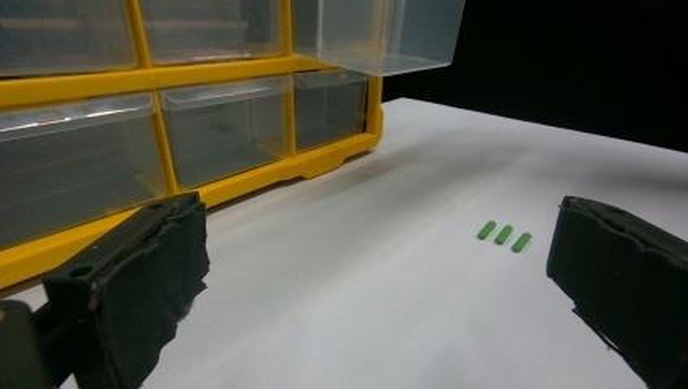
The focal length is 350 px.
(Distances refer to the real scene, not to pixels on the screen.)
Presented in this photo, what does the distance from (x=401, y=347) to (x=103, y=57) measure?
0.245 meters

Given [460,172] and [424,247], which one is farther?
[460,172]

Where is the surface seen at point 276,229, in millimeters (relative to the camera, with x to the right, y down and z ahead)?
(-54, 28, 284)

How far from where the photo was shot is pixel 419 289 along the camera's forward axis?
227 mm

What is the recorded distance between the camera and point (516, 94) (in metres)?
0.671

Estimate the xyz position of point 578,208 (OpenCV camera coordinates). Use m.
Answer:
(0.053, 0.003, 0.079)

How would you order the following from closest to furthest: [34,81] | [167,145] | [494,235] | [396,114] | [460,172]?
[34,81] < [167,145] < [494,235] < [460,172] < [396,114]

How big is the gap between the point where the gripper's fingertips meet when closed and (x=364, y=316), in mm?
111

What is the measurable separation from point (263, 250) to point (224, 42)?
0.528ft

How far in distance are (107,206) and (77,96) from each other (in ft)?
0.255

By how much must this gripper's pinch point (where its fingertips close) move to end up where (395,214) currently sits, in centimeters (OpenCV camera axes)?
(3.5, 1.0, 19.6)

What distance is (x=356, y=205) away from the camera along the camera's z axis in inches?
12.70

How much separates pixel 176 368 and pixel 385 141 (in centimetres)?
37.7

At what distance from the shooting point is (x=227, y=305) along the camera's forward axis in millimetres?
209

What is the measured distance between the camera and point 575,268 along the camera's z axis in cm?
8.0

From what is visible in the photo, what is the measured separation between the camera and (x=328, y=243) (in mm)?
268

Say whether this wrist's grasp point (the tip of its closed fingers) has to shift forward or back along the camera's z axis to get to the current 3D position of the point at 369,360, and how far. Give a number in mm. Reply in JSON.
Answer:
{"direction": "forward", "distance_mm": 66}

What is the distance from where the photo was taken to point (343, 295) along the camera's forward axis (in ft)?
0.722

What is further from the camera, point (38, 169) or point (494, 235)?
point (494, 235)

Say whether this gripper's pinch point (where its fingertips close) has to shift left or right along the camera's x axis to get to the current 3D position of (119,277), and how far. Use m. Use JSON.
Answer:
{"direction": "left", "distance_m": 0.048}

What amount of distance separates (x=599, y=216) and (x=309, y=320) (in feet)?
0.531

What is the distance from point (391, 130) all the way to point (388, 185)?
0.643ft

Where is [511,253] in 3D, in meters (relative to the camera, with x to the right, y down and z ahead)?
(0.127, 0.044, 0.265)

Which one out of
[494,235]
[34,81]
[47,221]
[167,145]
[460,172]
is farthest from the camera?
[460,172]

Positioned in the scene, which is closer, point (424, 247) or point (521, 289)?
point (521, 289)

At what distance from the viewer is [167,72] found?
9.35 inches

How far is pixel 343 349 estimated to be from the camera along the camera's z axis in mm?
185
